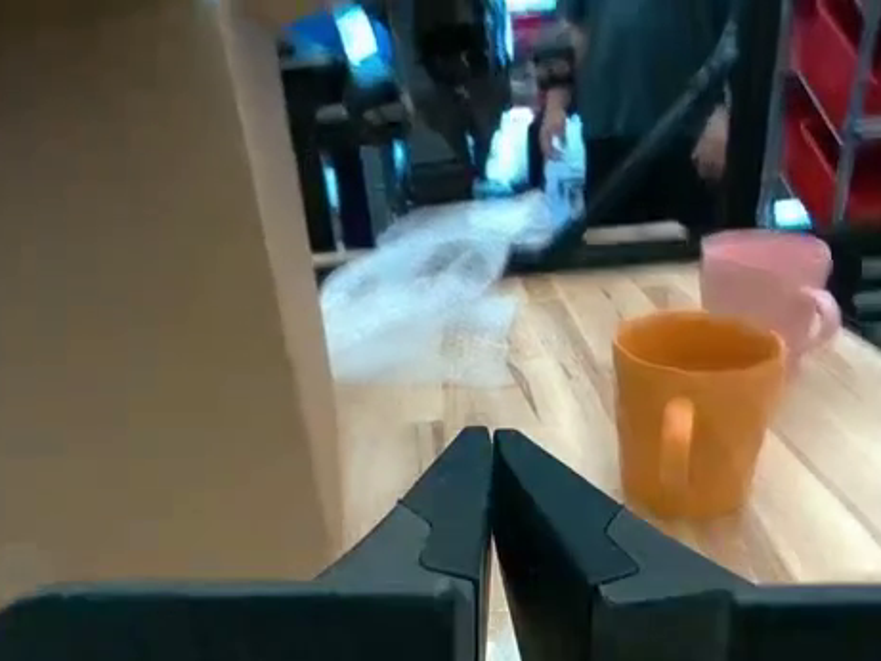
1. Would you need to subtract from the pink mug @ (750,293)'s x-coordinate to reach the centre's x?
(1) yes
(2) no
1
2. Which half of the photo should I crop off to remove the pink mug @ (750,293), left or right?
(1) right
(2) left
1
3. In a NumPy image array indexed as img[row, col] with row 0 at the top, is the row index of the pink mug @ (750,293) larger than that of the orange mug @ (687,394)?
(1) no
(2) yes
1
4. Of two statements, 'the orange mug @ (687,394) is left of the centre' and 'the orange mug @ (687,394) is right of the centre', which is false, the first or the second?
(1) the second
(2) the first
2
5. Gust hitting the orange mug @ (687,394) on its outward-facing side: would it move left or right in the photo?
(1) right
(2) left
2
